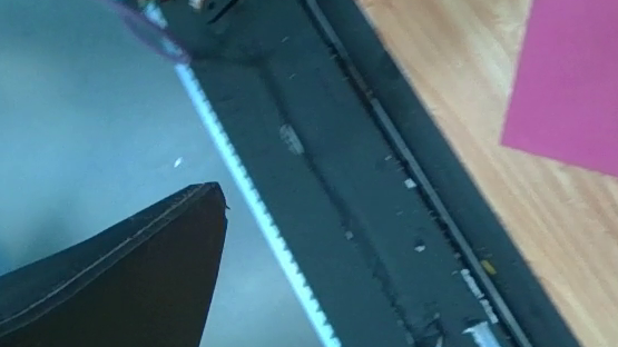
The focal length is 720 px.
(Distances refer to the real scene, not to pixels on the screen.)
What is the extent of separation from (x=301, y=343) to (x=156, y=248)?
0.453 meters

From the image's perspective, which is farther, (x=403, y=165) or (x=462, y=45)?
(x=403, y=165)

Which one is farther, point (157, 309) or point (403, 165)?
point (403, 165)

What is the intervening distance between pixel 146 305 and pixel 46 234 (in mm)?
655

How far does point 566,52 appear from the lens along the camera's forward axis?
427 millimetres

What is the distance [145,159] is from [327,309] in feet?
0.717

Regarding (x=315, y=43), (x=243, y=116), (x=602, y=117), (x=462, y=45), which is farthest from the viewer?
(x=243, y=116)

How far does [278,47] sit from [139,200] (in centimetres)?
19.5

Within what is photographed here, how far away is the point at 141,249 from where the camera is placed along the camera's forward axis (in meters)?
0.116

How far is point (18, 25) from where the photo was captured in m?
0.749

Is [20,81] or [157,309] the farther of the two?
[20,81]

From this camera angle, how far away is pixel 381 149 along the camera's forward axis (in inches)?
20.11

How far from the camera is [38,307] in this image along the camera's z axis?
9.1cm

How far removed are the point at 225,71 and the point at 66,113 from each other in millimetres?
199

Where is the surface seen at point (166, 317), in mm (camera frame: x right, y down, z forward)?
(-22, 23, 125)

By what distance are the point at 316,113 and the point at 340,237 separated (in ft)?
0.305

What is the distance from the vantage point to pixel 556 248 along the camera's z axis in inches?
17.35

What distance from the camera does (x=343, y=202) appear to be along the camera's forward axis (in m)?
0.531

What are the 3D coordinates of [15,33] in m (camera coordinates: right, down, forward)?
(-0.283, -0.140, 0.752)

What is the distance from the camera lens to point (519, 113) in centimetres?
44.9

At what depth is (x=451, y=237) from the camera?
48.6cm

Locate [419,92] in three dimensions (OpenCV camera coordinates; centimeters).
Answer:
(7.7, -5.6, 49.2)

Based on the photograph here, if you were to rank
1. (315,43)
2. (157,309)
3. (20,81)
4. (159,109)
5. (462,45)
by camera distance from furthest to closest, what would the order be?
(20,81), (159,109), (315,43), (462,45), (157,309)
